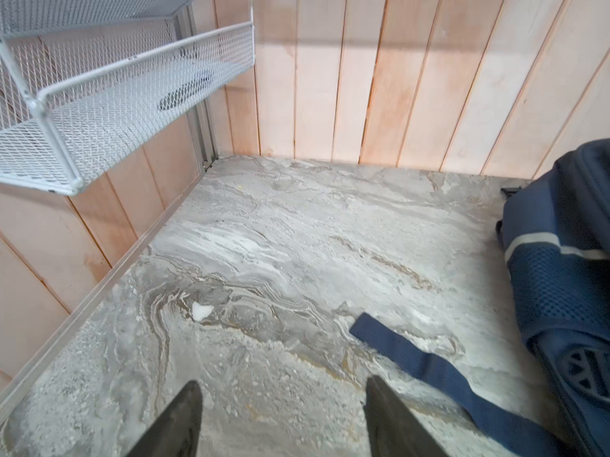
### What translation, sideways and vertical only, points the jaws at the blue strap in mm? Positive means right and down.
[151, 94]

### With 60 millimeters more along my pointing direction, would I still be short of the blue strap?
No.

